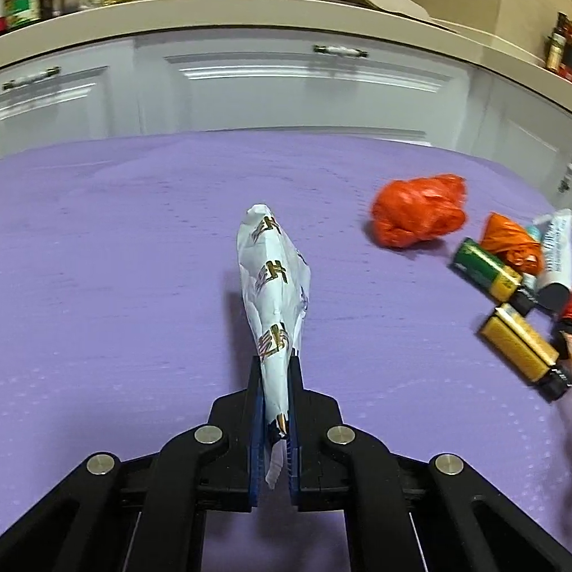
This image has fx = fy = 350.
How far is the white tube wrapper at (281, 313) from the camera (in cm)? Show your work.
Actual size: about 2.2 cm
Edges: (247, 318), (305, 311)
Size in the image = sqrt((305 - 247)^2 + (318 - 311)^2) = 58 px
Depth = focal length * actual size / size in the image = 350 * 2.2 / 58 = 13.3 cm
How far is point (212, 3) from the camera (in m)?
0.443
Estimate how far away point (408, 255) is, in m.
0.234
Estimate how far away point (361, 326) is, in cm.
18.8
